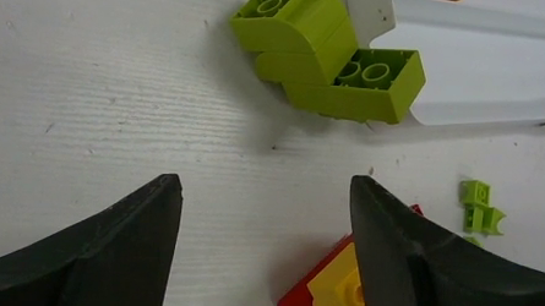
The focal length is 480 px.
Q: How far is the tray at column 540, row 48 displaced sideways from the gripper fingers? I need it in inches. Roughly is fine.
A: right by 9 in
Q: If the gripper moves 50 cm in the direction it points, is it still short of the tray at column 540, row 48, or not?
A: no
